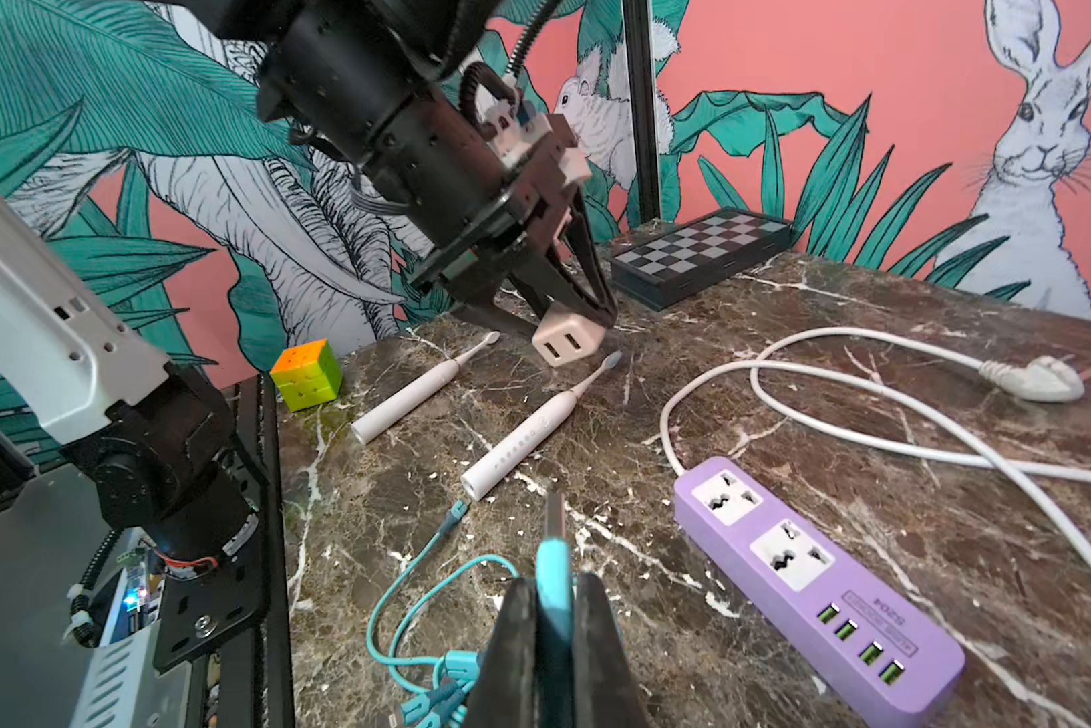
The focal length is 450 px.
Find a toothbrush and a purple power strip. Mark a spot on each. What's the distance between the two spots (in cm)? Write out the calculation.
Toothbrush: at (551, 414), depth ~ 42.7 cm
Purple power strip: at (876, 648), depth ~ 22.1 cm
Difference across the image ~ 17.6 cm
Depth difference = 42.7 - 22.1 = 20.6 cm
Straight-line distance = sqrt(difference across the image**2 + depth difference**2) = sqrt(17.6**2 + 20.6**2) = 27.1 cm
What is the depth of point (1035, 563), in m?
0.27
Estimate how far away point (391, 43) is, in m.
0.20
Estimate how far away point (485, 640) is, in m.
0.29
